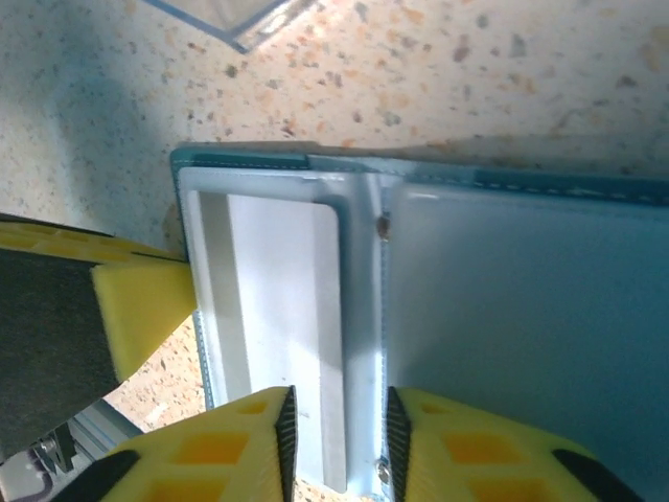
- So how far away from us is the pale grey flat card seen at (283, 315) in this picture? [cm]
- Somewhere near 11.0 cm.
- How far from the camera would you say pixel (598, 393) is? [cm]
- Looks like 7.2 cm.
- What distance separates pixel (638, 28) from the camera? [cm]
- Roughly 6.0 cm from the viewpoint.
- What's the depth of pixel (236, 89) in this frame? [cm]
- Roughly 11.0 cm from the viewpoint.
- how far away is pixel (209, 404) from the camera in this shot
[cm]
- Maybe 16.8 cm.
